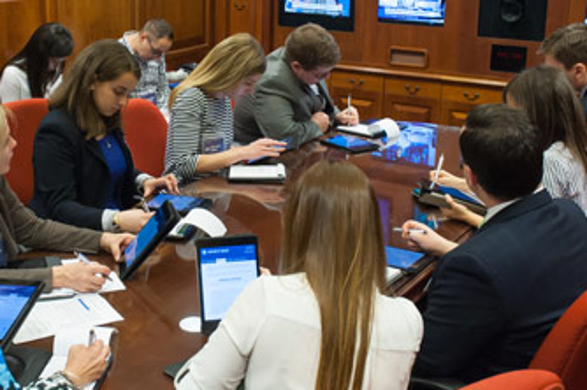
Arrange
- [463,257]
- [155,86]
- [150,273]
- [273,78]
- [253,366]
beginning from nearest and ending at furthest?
[253,366] → [463,257] → [150,273] → [273,78] → [155,86]

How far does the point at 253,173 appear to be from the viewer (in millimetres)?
3446

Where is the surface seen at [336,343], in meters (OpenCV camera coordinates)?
(0.07, 0.26, 1.55)

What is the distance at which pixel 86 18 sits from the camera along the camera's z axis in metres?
5.25

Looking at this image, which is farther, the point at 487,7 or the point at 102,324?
the point at 487,7

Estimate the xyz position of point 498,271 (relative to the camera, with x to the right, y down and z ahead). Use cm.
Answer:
(47, 17, 207)

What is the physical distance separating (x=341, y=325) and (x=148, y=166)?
228 centimetres

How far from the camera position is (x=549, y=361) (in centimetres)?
192

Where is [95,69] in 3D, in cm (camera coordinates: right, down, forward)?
(-66, -42, 283)

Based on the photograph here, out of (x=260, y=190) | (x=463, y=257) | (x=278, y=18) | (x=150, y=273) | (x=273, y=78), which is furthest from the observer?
(x=278, y=18)

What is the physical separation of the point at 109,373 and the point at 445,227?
1.46 metres

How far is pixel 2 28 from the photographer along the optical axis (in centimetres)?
465

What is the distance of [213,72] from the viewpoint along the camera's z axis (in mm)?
3502

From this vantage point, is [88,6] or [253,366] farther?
[88,6]

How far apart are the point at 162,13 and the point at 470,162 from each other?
13.4ft

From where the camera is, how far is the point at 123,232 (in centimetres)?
276

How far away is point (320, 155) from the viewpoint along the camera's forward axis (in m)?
3.87

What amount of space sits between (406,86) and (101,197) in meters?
3.51

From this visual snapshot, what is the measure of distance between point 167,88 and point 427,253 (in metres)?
2.98

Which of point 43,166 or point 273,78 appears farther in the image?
point 273,78

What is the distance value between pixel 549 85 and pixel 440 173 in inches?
22.1

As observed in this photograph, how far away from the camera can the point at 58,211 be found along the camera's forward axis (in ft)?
9.29

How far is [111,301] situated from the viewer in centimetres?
230
